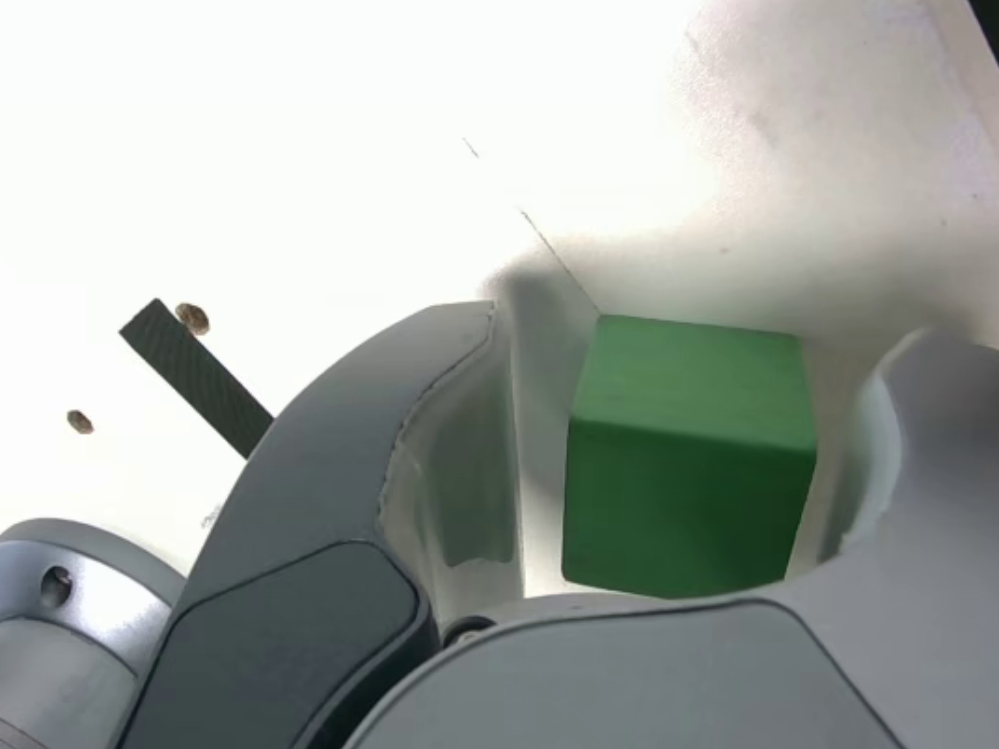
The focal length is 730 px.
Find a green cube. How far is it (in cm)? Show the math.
Location: (692, 425)
Endpoints: (567, 448), (811, 474)
Size in pixels = sqrt((811 - 567)**2 + (474 - 448)**2) = 245 px
True size ~ 3.9 cm
Depth = focal length * true size / size in pixels = 730 * 3.9 / 245 = 11.6 cm
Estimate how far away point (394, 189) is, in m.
0.150
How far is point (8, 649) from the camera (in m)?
0.227
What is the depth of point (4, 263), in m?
0.189
